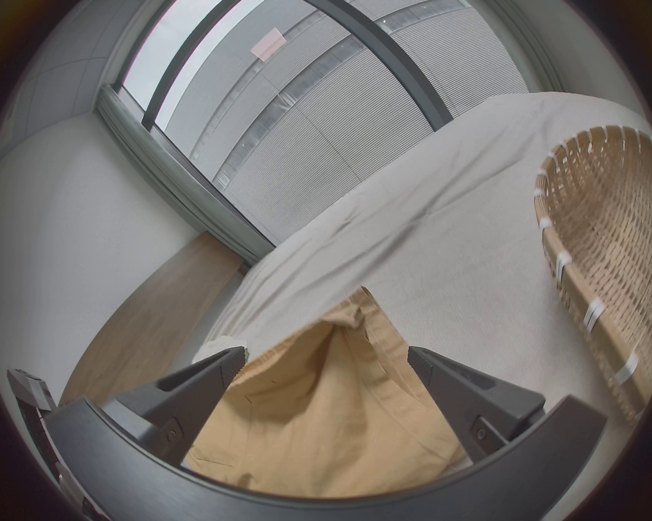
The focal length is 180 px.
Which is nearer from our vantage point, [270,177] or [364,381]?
[364,381]

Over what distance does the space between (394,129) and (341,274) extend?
38.56 inches

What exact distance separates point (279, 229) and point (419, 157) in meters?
0.980

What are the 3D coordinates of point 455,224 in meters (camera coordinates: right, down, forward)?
(0.191, -0.054, 0.217)

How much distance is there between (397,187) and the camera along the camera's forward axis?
1.553ft

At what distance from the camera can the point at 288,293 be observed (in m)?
0.461

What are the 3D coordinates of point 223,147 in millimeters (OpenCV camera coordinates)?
(-701, -792, 980)

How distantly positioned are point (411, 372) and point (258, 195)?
4.161ft

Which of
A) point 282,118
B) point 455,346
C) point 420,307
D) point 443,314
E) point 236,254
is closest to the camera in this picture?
point 455,346

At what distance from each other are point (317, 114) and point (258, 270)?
3.269ft

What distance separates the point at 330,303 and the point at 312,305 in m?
0.053

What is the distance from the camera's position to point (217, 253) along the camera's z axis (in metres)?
1.163

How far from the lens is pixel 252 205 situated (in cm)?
117.7

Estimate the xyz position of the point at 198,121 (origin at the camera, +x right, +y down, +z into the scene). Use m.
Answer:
(-0.896, -0.986, 0.861)

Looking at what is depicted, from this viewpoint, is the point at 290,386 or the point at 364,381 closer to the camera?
the point at 364,381

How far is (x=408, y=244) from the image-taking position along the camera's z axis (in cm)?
26.5

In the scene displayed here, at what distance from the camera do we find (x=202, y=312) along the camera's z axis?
2.894ft

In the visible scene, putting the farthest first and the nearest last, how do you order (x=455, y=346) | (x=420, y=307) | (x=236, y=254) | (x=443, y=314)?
(x=236, y=254) > (x=420, y=307) > (x=443, y=314) > (x=455, y=346)

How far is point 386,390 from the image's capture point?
0.437ft

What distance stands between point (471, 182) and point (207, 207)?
4.406ft

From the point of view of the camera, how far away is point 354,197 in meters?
0.737

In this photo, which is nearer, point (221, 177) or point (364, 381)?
point (364, 381)

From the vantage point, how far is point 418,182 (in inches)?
15.67
